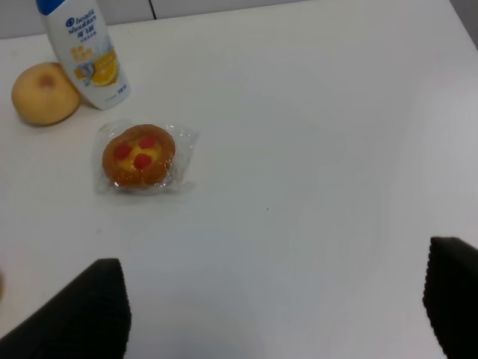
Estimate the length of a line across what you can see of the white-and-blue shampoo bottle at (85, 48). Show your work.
Physical span: about 6.0 cm
Edge pixels: (58, 59), (111, 39)
Span in pixels = sqrt((111 - 58)^2 + (59 - 39)^2) = 57 px
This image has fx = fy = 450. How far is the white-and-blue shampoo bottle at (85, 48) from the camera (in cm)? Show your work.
Distance = focal length * physical span / span in pixels = 450 * 6.0 / 57 = 47.4 cm
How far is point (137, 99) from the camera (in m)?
0.559
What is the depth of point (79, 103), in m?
0.558
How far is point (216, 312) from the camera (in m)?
0.387
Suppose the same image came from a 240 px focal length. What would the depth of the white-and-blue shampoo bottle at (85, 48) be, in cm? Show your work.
Distance = focal length * physical span / span in pixels = 240 * 6.0 / 57 = 25.3 cm
